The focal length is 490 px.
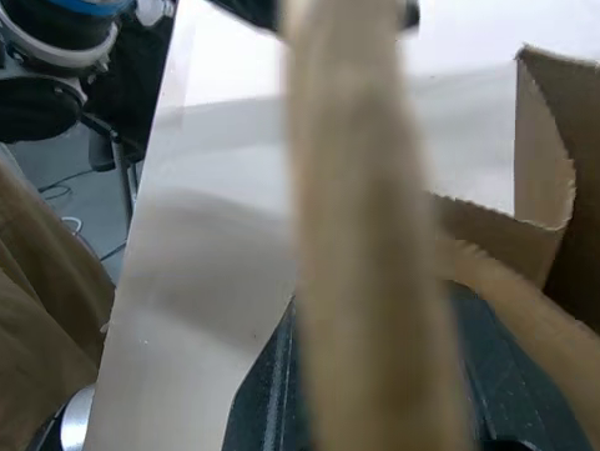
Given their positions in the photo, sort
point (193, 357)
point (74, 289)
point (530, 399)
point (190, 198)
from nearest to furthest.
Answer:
point (530, 399), point (193, 357), point (190, 198), point (74, 289)

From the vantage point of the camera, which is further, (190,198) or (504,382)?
(190,198)

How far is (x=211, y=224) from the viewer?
29.4 centimetres

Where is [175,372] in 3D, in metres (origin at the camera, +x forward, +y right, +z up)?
(0.227, -0.057, -0.068)

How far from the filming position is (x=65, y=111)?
12.05 inches

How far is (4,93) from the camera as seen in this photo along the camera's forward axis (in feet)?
0.935

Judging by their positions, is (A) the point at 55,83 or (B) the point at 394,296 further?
(A) the point at 55,83

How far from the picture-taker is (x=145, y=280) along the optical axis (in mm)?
275

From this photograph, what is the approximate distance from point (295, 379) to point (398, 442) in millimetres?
17

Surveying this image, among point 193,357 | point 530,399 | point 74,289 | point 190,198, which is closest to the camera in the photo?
point 530,399

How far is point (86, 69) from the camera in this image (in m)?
0.299

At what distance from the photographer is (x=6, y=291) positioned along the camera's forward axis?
2.036 feet

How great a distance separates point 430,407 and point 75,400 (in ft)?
1.260

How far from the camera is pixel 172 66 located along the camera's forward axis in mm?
459

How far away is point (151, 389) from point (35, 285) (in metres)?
0.571

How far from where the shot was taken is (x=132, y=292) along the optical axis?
0.272m

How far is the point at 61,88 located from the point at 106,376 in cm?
17.0

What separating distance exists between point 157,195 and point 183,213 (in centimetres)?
3.3

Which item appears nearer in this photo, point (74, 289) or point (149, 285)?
point (149, 285)

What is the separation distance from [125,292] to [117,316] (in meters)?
0.016

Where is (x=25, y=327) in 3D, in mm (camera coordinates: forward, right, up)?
(625, -341, -128)

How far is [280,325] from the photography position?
8.5cm

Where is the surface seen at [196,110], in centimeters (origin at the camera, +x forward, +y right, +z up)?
(39.4, -8.1, 9.0)
